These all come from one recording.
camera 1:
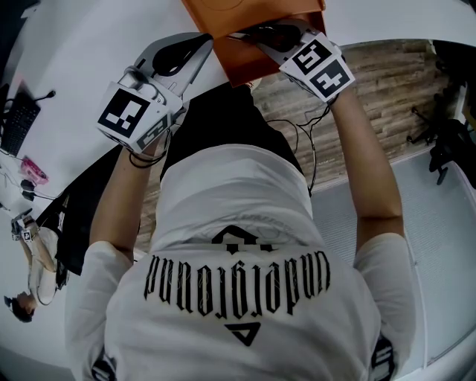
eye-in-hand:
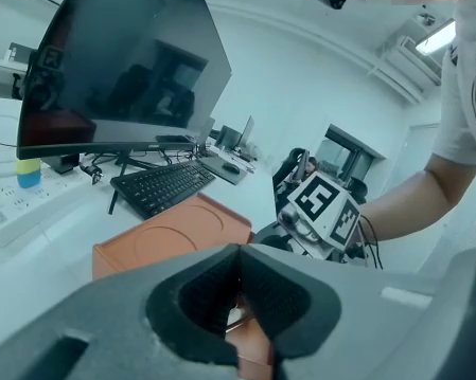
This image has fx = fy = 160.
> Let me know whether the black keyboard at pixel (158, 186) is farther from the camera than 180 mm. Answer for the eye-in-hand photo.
Yes
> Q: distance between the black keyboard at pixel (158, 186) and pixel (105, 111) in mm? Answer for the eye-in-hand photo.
Roughly 224 mm in a straight line.
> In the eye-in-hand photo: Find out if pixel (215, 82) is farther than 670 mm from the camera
No
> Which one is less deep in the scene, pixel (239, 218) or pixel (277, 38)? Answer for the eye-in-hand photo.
That's pixel (239, 218).
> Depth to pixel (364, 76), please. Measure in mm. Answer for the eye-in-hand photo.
Depth: 1835 mm.
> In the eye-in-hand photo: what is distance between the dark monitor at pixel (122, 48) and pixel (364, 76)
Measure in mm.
~3269 mm
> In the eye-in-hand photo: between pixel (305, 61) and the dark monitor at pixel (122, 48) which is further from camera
It's pixel (305, 61).
